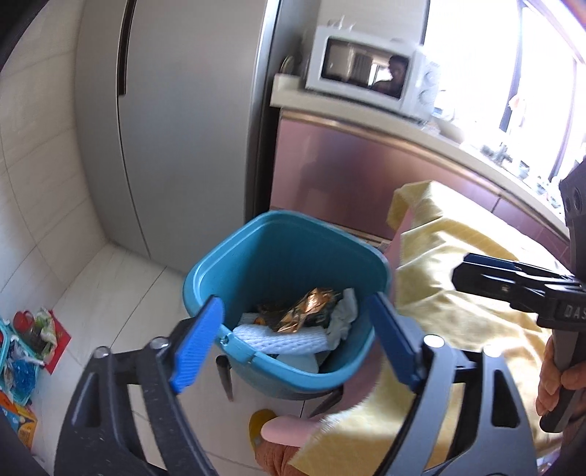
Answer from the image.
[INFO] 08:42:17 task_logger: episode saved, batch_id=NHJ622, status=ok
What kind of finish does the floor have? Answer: Pale tiles with thin lines between them
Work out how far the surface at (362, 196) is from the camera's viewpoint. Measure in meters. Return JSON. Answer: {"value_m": 0.619}
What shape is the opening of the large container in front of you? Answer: It is a rounded oval.
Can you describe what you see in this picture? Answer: A blue tub holding crumpled packaging and other items sits in a kitchen with a grey fridge, a counter with a microwave on it, a pale yellow cloth, and black and blue gripper parts in the foreground.
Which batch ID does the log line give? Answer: NHJ622
